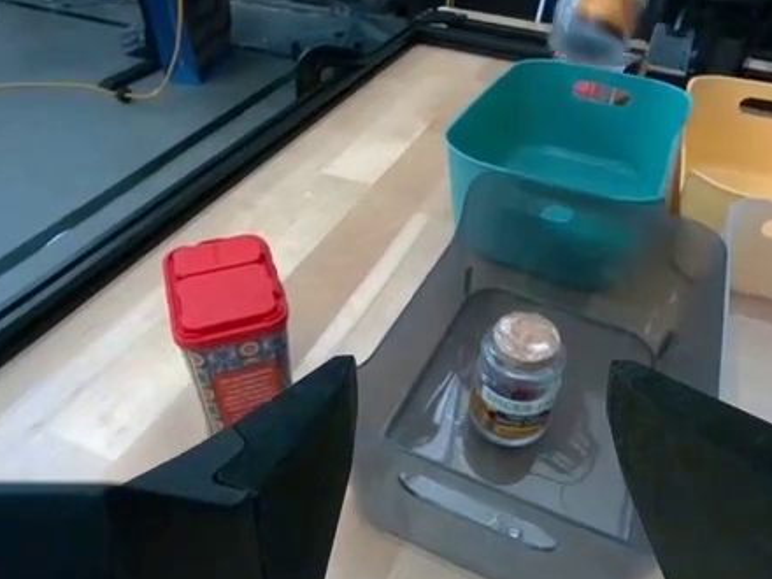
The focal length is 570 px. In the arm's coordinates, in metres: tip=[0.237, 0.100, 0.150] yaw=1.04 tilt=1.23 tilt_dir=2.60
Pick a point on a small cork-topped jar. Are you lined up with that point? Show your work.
Small cork-topped jar: pixel (520, 371)
Going straight down, the gripper lands: below the picture
Gap right in the picture: about 0.038 m
Gap up in the picture: about 0.099 m
Picture right, in the arm's axes = (cos(yaw), sin(yaw)) = (cos(1.04), sin(1.04)) = (0.506, 0.862)
Picture up, in the arm's axes = (-sin(yaw), cos(yaw)) = (-0.862, 0.506)
Move = gap right * picture right + gap up * picture up = 0.038 * (0.506, 0.862) + 0.099 * (-0.862, 0.506) = (-0.066, 0.083) m
Goal = tip + move = (0.237, 0.100) + (-0.066, 0.083) = (0.171, 0.183) m
Length of the move = sqrt((-0.066)^2 + 0.083^2) = 0.106 m
Lined up (within 0.02 m)? 0.106 >= 0.02, so no
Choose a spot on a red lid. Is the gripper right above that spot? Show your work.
Red lid: pixel (227, 300)
Going straight down, the gripper lands: below the picture
Gap right in the picture: about -0.089 m
Gap up in the picture: about 0.111 m
Picture right, in the arm's axes = (cos(yaw), sin(yaw)) = (cos(1.04), sin(1.04)) = (0.506, 0.862)
Picture up, in the arm's axes = (-sin(yaw), cos(yaw)) = (-0.862, 0.506)
Move = gap right * picture right + gap up * picture up = -0.089 * (0.506, 0.862) + 0.111 * (-0.862, 0.506) = (-0.141, -0.021) m
Goal = tip + move = (0.237, 0.100) + (-0.141, -0.021) = (0.096, 0.079) m
Length of the move = sqrt((-0.141)^2 + (-0.021)^2) = 0.143 m
Lined up (within 0.02 m)? 0.143 >= 0.02, so no
